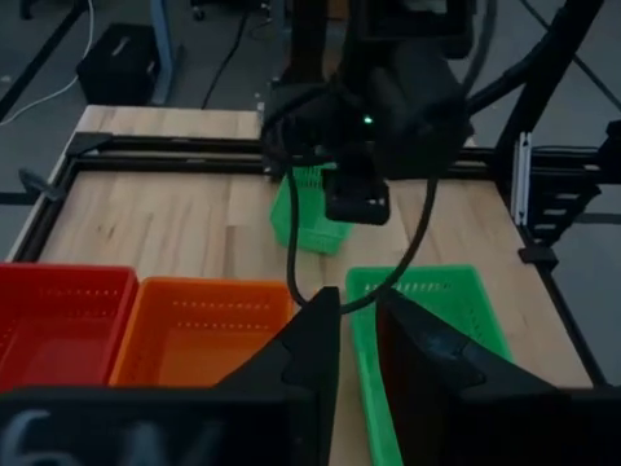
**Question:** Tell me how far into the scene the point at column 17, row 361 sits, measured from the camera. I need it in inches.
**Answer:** The depth is 12.8 inches.

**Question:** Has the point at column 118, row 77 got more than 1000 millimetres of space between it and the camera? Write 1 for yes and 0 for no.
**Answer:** 1

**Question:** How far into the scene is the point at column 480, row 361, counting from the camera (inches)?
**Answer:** Around 2.6 inches.

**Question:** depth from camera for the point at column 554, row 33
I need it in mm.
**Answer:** 575 millimetres or so.

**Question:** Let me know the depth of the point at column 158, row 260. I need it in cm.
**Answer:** 58.9 centimetres from the camera.

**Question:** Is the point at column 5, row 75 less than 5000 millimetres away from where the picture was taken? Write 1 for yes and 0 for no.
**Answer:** 1

